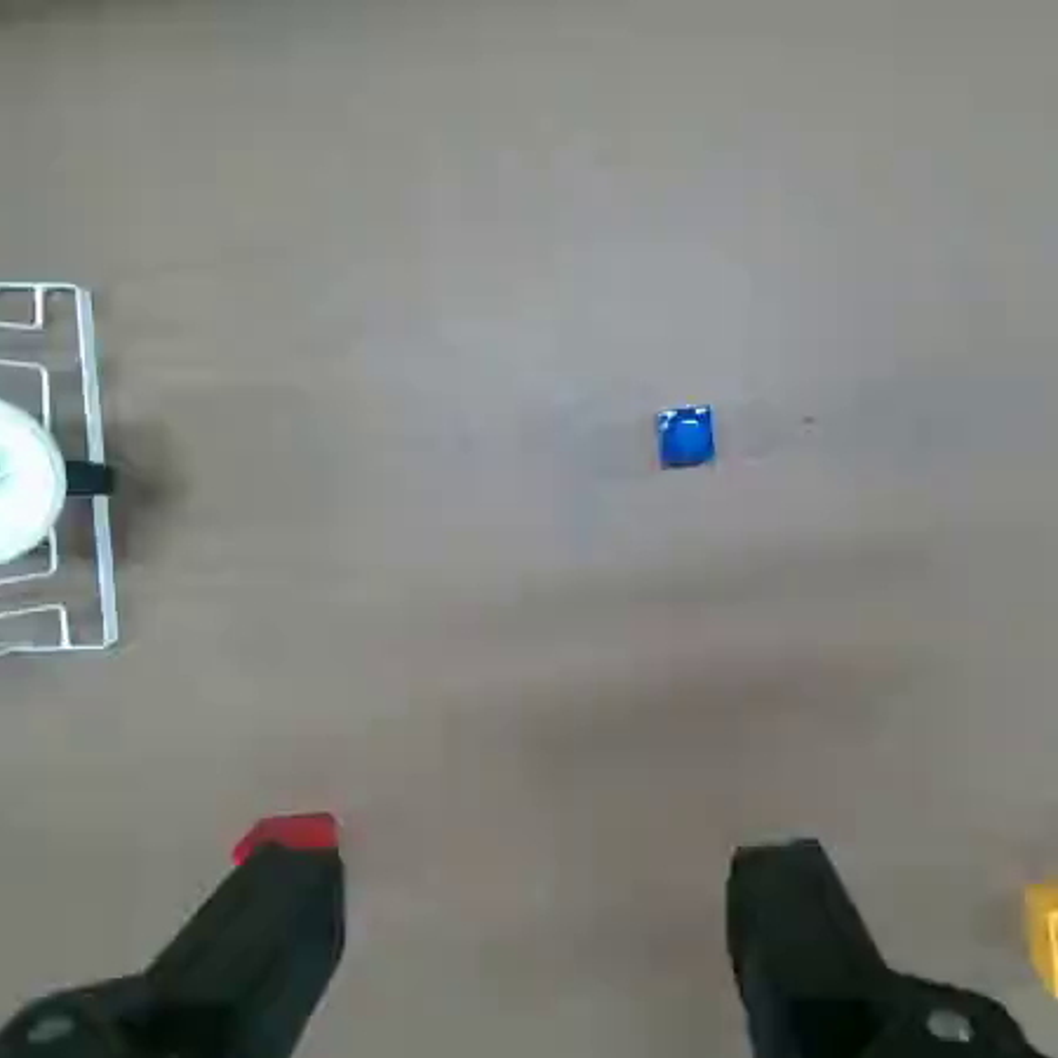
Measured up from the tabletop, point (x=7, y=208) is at 0.0 centimeters.
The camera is 57.5 centimeters above the tabletop.
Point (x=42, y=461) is 11.3 centimeters above the tabletop.
